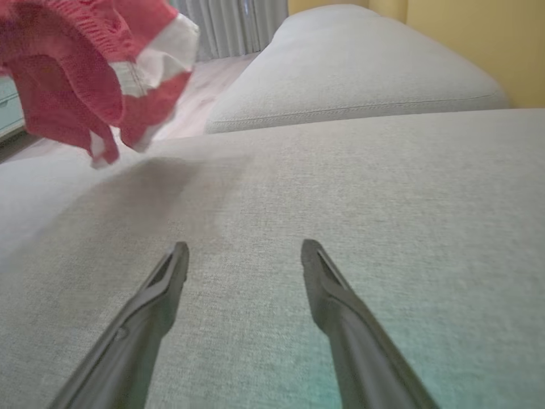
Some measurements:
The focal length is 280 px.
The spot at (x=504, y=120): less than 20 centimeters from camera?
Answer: no
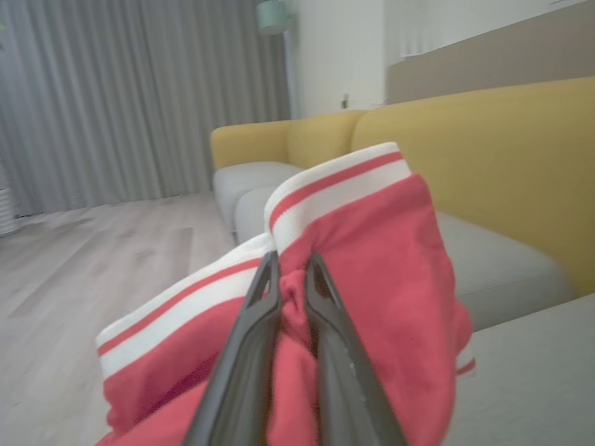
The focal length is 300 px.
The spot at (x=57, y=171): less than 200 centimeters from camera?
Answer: no
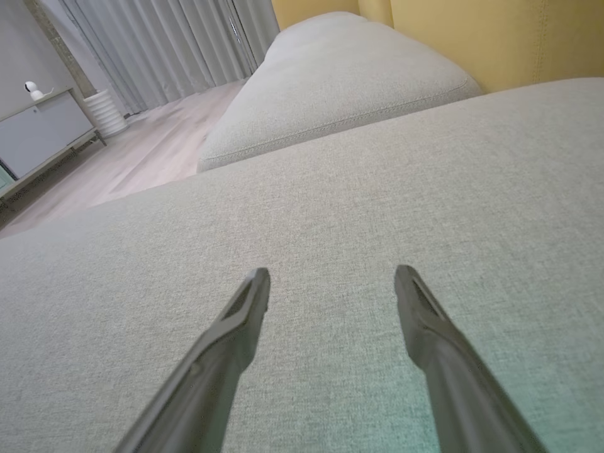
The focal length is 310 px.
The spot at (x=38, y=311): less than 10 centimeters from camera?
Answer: no
